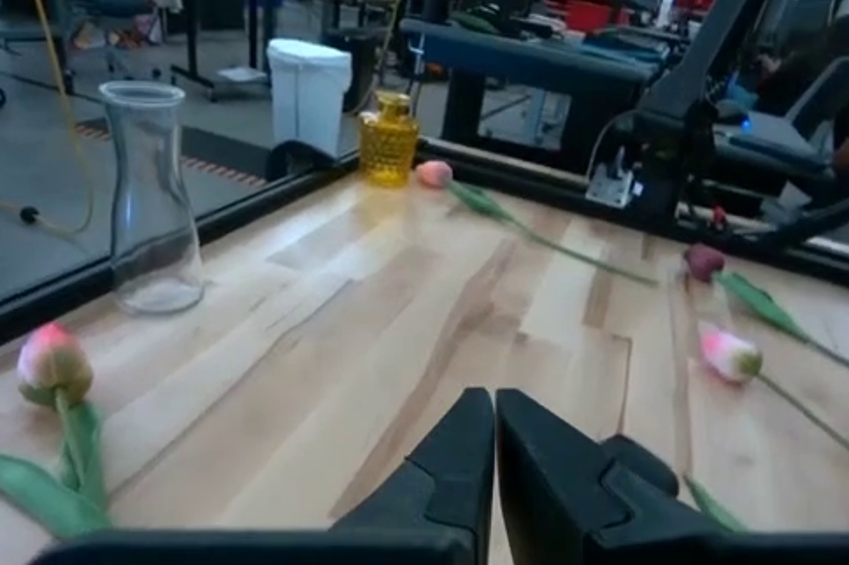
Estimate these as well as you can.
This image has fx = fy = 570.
Question: Are my finger tips less than 40 centimeters off from the pink tulip at pixel (55,369)?
Answer: Yes.

